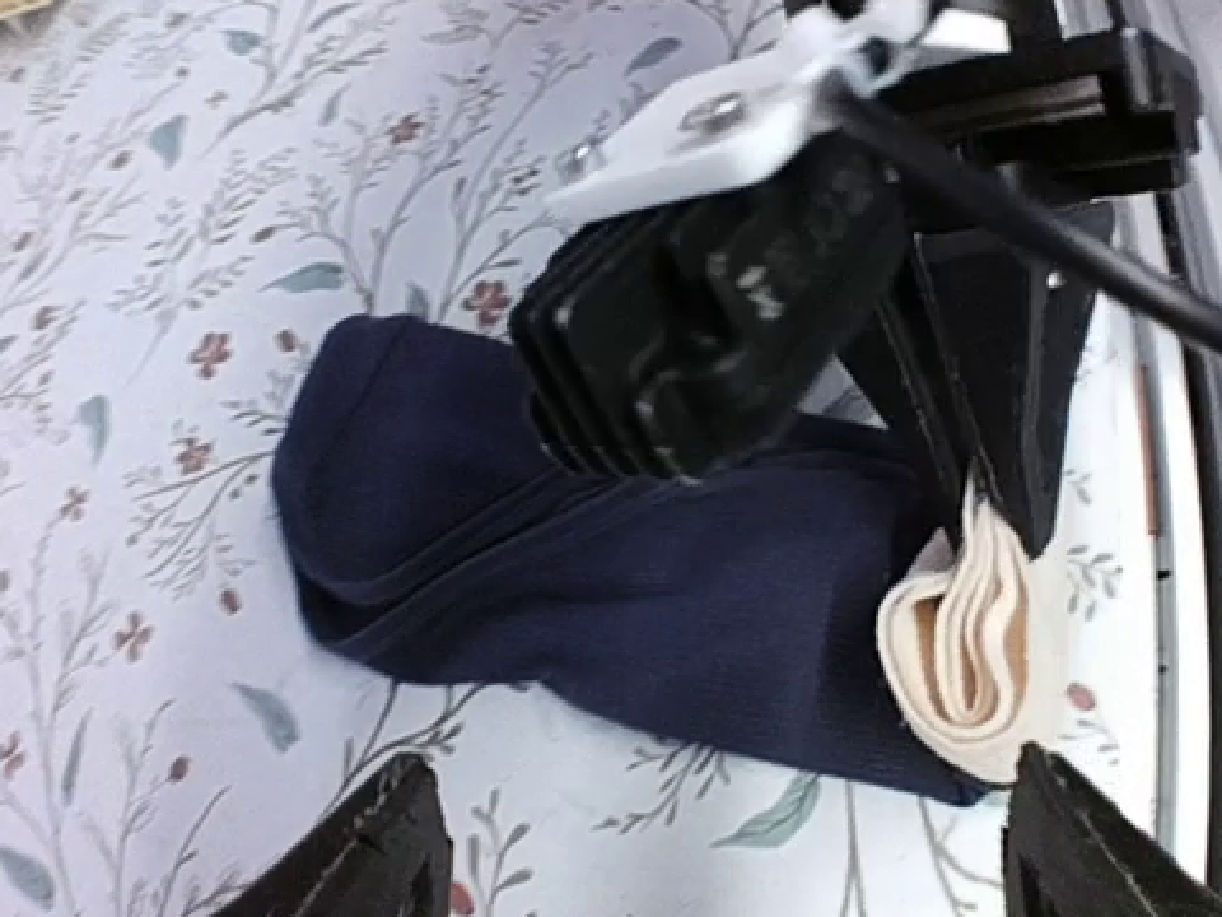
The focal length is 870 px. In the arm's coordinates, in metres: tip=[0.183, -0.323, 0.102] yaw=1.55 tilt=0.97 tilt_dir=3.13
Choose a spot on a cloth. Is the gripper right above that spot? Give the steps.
Cloth: pixel (971, 627)
Spot straight below the gripper: (733, 809)
Offset right in the image: about 0.047 m
Offset up in the image: about 0.033 m
Image right, in the arm's axes = (cos(yaw), sin(yaw)) = (cos(1.55), sin(1.55)) = (0.021, 1.000)
Image up, in the arm's axes = (-sin(yaw), cos(yaw)) = (-1.000, 0.021)
Move = offset right * image right + offset up * image up = 0.047 * (0.021, 1.000) + 0.033 * (-1.000, 0.021) = (-0.032, 0.048) m
Goal = tip + move = (0.183, -0.323) + (-0.032, 0.048) = (0.151, -0.275) m
Length of the move = sqrt((-0.032)^2 + 0.048^2) = 0.058 m
Lined up (within 0.02 m)? 0.058 >= 0.02, so no
